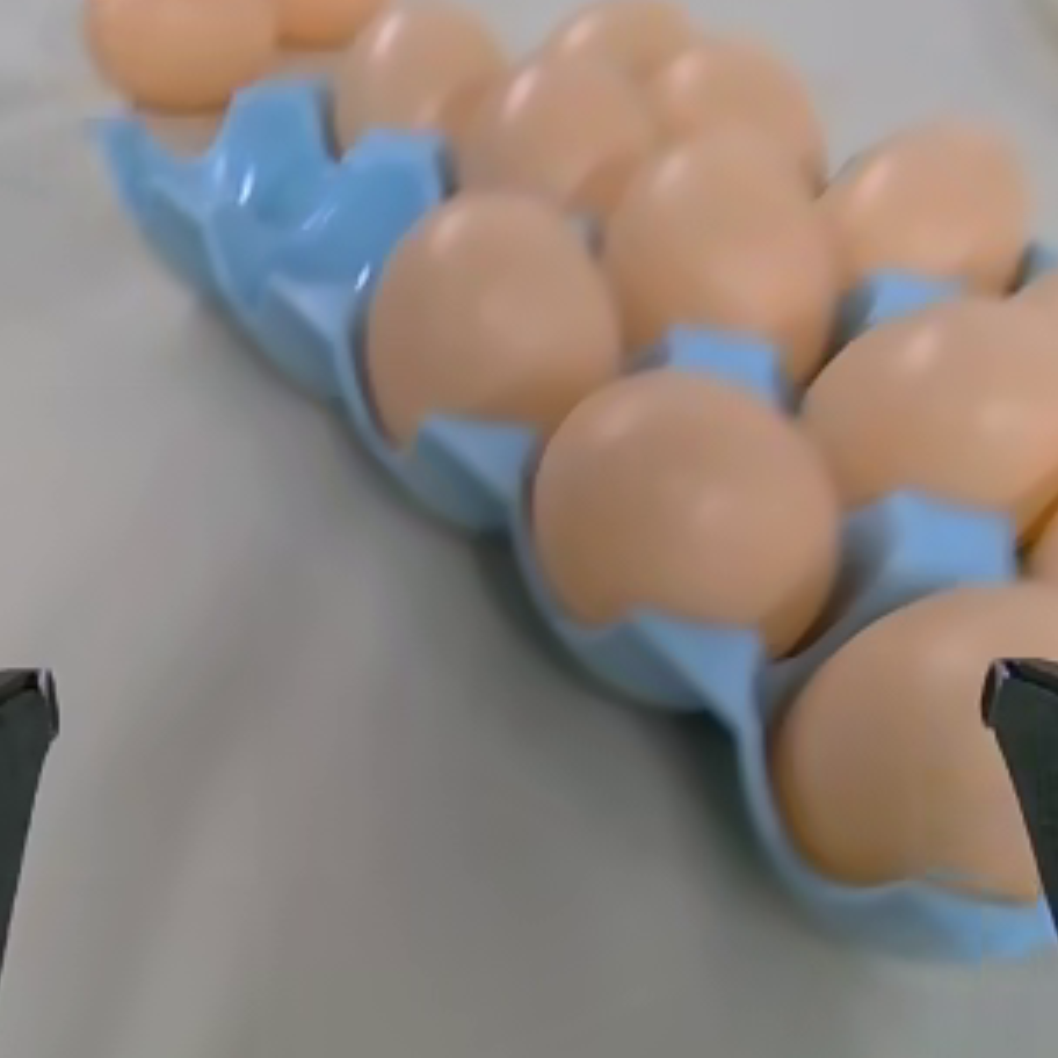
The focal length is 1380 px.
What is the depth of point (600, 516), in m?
0.185
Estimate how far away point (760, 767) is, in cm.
17.6
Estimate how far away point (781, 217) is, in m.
0.239
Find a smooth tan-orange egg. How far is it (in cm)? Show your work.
Position in the image: (910, 697)
Edges: (862, 886), (1043, 585)
Span in the image = sqrt((1043 - 862)^2 + (886 - 585)^2) = 351 px
Real span: about 4.5 cm
Distance from the camera = focal length * real span / span in the image = 1380 * 4.5 / 351 = 17.7 cm
